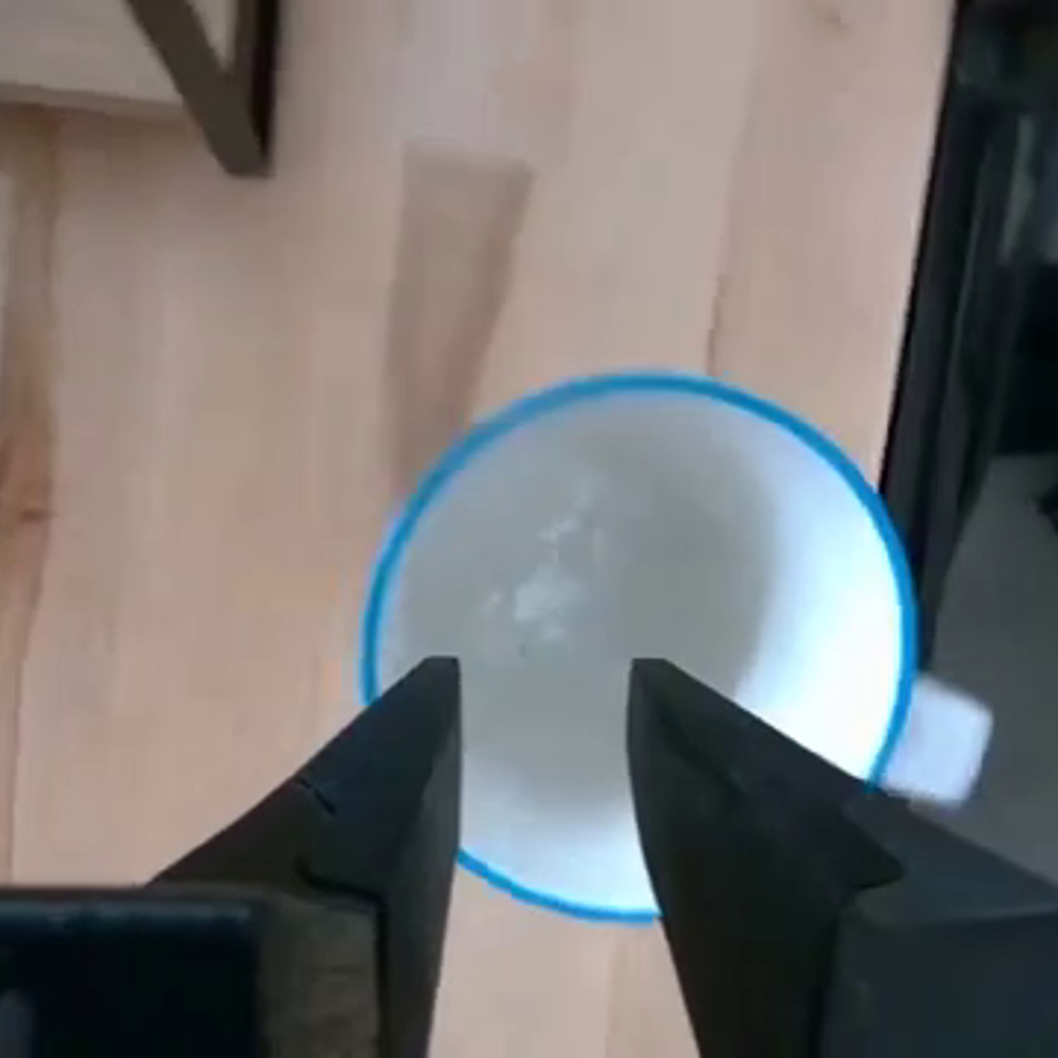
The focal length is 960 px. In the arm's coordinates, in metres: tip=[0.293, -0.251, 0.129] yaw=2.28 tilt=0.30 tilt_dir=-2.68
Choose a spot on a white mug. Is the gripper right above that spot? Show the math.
White mug: at (645, 524)
Spot straight below the gripper: (515, 641)
Error right in the image ≈ 0.021 m
Error up in the image ≈ 0.019 m
Image right, in the arm's axes = (cos(yaw), sin(yaw)) = (cos(2.28), sin(2.28)) = (-0.651, 0.759)
Image up, in the arm's axes = (-sin(yaw), cos(yaw)) = (-0.759, -0.651)
Move = error right × image right + error up × image up = 0.021 × (-0.651, 0.759) + 0.019 × (-0.759, -0.651) = (-0.028, 0.004) m
New position = tip + move = (0.293, -0.251) + (-0.028, 0.004) = (0.265, -0.247) m
Length of the move = √((-0.028)² + 0.004²) = 0.028 m
Lined up (within 0.02 m)? 0.028 ≥ 0.02, so no
